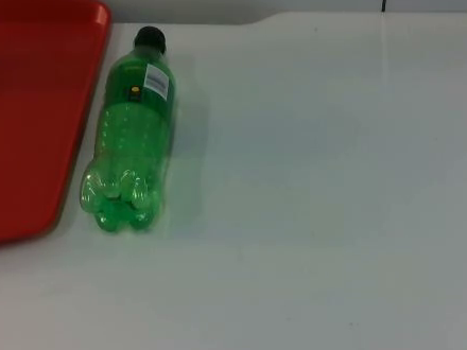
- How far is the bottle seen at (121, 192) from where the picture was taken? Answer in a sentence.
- I'd estimate 48.7 cm.
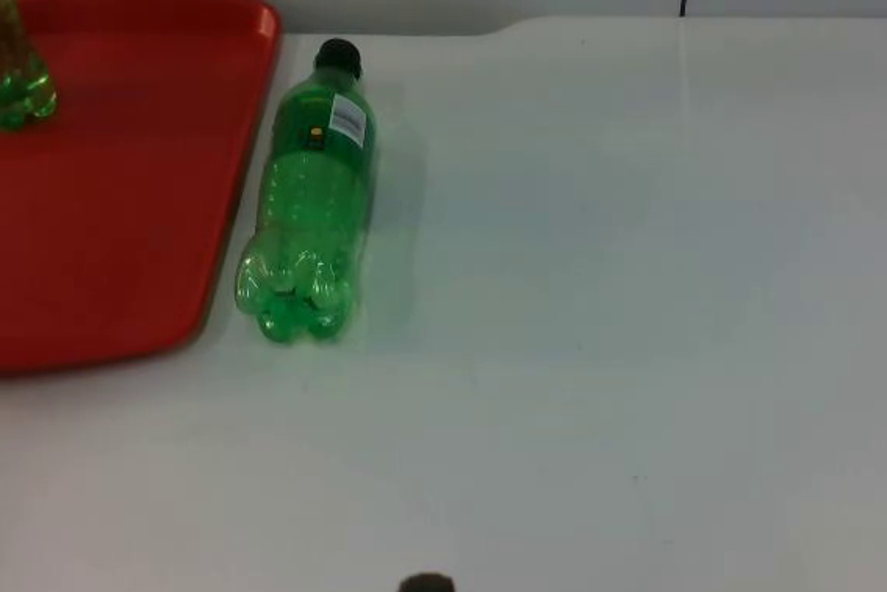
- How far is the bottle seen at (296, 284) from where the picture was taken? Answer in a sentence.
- I'd estimate 48.7 cm.
